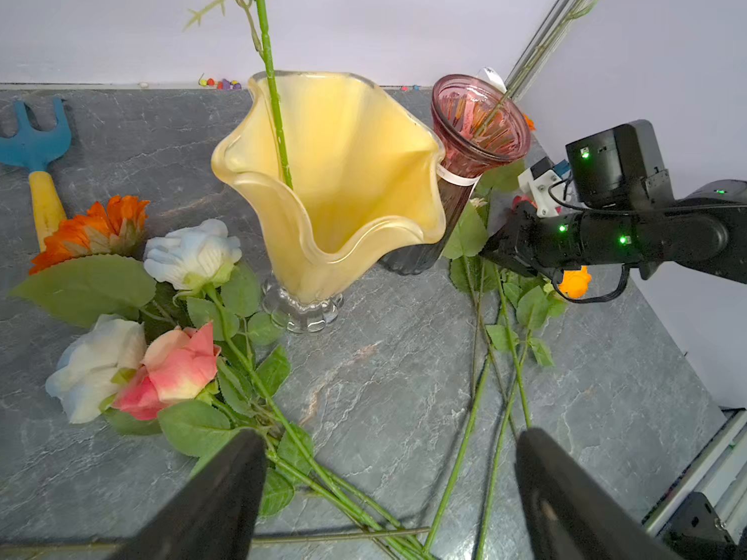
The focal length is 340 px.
**A graduated filter darkens the photo progressively toward its bottom edge. Which of the yellow vase at [366, 165] or the pink rose at [179, 363] gets darkened more?
[1] the yellow vase [2] the pink rose**
2

**Passing an item from the spot of the yellow vase at [366, 165] to the spot of the pink rose at [179, 363], which image direction does it move: left or right?
[1] left [2] right**
1

**Passing an item from the spot of the yellow vase at [366, 165] to the spot of the pink rose at [179, 363], which image direction does it move: left or right?
[1] left [2] right**
1

